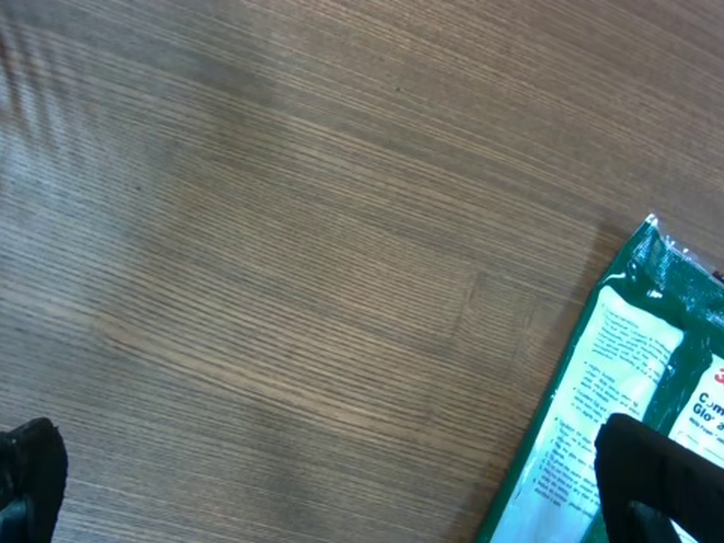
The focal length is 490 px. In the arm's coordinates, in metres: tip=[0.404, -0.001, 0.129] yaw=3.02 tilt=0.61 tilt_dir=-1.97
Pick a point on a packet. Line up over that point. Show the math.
Packet: at (677, 359)
Going straight down, the gripper lands at: (282, 379)
Gap right in the picture ≈ 0.214 m
Gap up in the picture ≈ 0.009 m
Picture right, in the arm's axes = (cos(yaw), sin(yaw)) = (cos(3.02), sin(3.02)) = (-0.993, 0.121)
Picture up, in the arm's axes = (-sin(yaw), cos(yaw)) = (-0.121, -0.993)
Move = gap right · picture right + gap up · picture up = 0.214 · (-0.993, 0.121) + 0.009 · (-0.121, -0.993) = (-0.214, 0.017) m
Goal = tip + move = (0.404, -0.001) + (-0.214, 0.017) = (0.190, 0.016) m
Length of the move = √((-0.214)² + 0.017²) = 0.215 m
Lined up before moving (within 0.02 m)? 0.215 ≥ 0.02, so no
